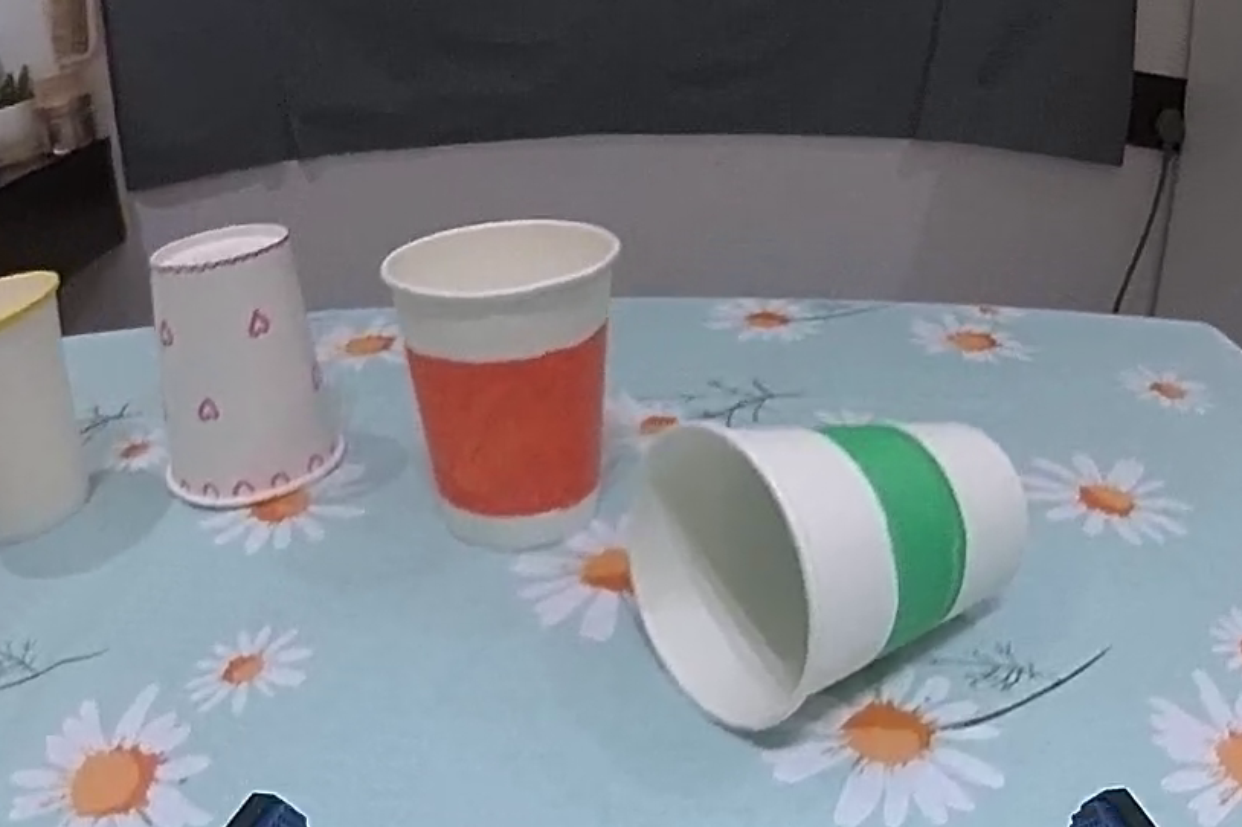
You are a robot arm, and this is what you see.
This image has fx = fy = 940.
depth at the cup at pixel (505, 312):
24 centimetres.
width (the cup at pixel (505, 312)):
6 centimetres.
